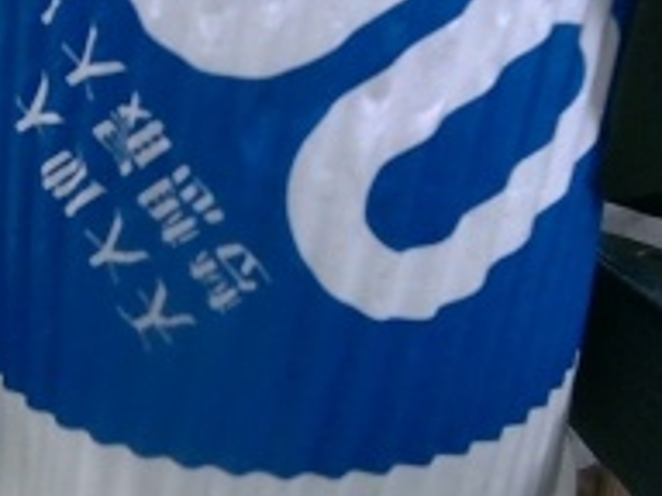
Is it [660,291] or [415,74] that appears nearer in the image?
[415,74]

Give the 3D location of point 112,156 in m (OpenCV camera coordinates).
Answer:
(-0.018, -0.007, 0.059)

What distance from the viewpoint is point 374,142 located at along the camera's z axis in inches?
2.31

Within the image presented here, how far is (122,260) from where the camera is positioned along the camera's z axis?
62 mm

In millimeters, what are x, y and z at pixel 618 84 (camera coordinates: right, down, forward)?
(23, -13, 65)

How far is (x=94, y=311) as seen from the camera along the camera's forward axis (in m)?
0.064

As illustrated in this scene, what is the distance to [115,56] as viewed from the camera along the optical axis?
2.21 inches

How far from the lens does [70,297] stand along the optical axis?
0.212 feet

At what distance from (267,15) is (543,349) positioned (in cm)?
3.9

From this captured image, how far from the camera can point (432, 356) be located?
6.7 centimetres

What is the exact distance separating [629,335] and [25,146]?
0.065 meters

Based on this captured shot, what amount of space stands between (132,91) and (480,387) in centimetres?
4.1

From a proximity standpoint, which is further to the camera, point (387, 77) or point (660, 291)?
point (660, 291)

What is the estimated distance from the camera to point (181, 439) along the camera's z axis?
0.067 metres

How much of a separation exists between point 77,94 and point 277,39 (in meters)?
0.017

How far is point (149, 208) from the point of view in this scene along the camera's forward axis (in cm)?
6.0

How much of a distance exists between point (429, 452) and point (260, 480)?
0.051 ft

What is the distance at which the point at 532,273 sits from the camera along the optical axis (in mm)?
69

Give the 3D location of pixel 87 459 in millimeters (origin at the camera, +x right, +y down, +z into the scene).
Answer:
(-24, 21, 70)

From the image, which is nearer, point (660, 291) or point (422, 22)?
point (422, 22)
